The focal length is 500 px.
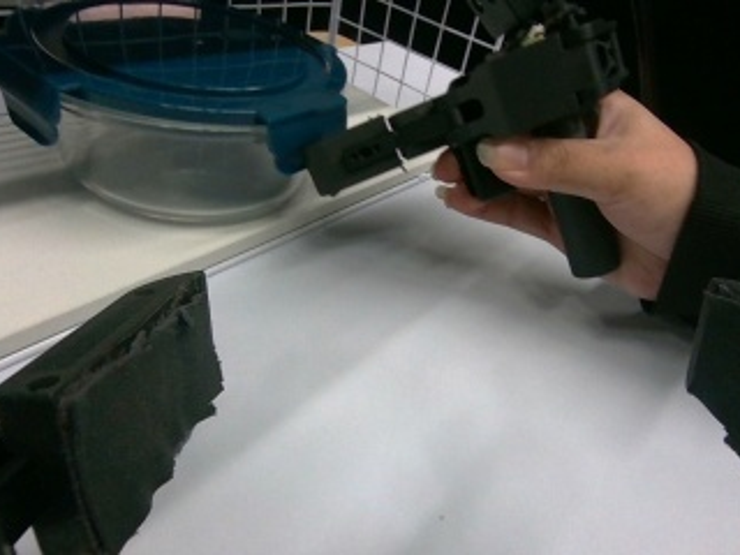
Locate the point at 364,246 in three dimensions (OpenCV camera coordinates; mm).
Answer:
(-3, -18, 292)

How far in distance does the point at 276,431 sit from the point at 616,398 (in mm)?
164

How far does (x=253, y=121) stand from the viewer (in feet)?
0.713

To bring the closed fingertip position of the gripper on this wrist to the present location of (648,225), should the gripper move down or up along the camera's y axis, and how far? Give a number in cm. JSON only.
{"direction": "up", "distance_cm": 3.1}

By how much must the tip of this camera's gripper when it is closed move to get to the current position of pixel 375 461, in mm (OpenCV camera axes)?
(-15, 63, 79)

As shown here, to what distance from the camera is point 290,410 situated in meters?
0.202

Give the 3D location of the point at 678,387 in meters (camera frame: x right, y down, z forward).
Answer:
(0.163, 0.058, 0.253)

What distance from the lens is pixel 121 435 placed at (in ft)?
0.217

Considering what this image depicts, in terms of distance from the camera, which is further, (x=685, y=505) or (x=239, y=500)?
(x=685, y=505)

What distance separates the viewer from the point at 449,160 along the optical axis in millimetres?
238

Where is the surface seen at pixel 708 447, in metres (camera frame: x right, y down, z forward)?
(0.161, 0.081, 0.226)

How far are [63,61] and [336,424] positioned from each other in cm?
18.6

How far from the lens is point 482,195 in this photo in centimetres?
23.6

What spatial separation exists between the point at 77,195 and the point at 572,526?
267mm

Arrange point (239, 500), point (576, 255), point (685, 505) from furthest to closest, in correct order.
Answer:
point (576, 255), point (685, 505), point (239, 500)

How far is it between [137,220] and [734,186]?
10.85 inches

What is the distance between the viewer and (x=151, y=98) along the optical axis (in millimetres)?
206

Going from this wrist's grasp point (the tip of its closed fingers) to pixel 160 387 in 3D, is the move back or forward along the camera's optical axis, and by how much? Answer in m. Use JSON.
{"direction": "back", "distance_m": 0.038}

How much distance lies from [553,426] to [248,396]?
0.133 meters

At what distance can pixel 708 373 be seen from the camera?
0.082m

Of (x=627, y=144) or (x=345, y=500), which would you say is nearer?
(x=345, y=500)

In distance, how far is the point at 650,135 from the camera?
0.211 meters

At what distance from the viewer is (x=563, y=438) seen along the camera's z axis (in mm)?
216

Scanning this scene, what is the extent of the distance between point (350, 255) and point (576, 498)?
163 millimetres

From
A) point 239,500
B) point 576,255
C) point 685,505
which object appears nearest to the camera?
point 239,500

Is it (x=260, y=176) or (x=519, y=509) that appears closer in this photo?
(x=519, y=509)

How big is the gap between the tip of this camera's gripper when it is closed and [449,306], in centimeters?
15.7
